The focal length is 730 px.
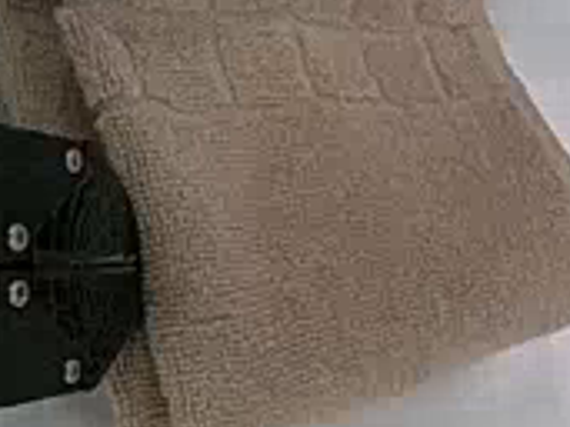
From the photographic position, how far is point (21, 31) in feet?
0.720

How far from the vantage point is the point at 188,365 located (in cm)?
19.1

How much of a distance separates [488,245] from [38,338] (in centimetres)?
14.9

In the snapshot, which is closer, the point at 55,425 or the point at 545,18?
the point at 55,425

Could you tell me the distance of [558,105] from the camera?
1.167ft

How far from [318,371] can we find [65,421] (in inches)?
2.84

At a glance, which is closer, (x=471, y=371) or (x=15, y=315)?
(x=15, y=315)

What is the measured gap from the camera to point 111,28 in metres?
0.214

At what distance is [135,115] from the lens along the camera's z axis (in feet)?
0.673

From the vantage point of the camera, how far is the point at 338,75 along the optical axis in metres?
0.248

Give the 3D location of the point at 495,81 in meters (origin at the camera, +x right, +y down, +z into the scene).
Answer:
(0.082, -0.052, 0.278)

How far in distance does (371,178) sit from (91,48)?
91mm

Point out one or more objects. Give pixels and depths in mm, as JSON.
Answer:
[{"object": "towel", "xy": [338, 215], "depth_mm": 226}]

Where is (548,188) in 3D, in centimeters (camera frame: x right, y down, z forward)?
(9.8, -1.0, 26.0)

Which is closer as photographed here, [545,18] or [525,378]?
[525,378]

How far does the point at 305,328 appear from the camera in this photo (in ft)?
0.677

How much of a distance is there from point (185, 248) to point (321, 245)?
0.044 meters

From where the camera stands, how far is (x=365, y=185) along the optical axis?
0.773 feet
